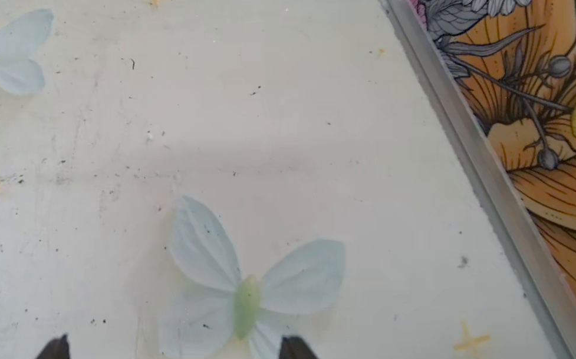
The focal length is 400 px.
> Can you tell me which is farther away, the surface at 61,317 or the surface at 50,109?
The surface at 50,109
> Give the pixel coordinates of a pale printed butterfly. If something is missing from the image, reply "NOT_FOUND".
243,292
